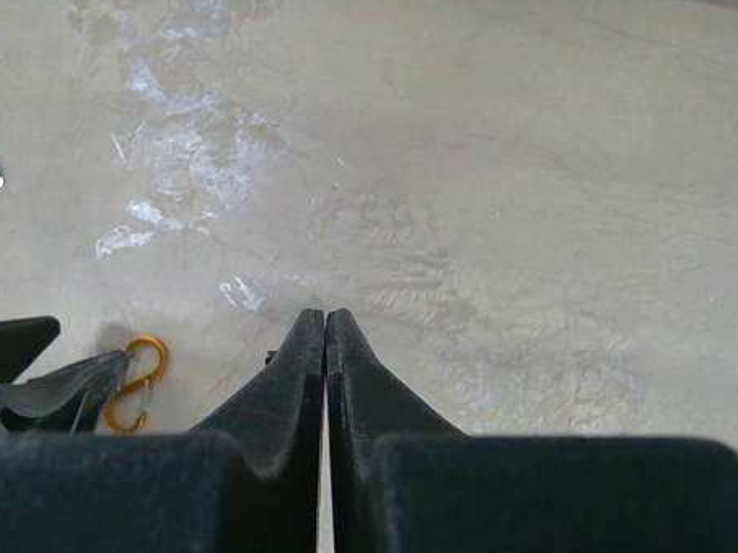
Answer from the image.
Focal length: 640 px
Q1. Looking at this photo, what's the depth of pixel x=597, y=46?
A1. 31.7 cm.

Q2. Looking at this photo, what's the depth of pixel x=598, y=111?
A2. 31.3 cm.

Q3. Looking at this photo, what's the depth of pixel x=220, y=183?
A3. 33.1 cm.

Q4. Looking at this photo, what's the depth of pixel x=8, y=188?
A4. 34.4 cm.

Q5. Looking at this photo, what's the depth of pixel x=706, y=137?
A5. 30.6 cm.

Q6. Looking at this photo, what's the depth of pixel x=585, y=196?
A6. 31.0 cm.

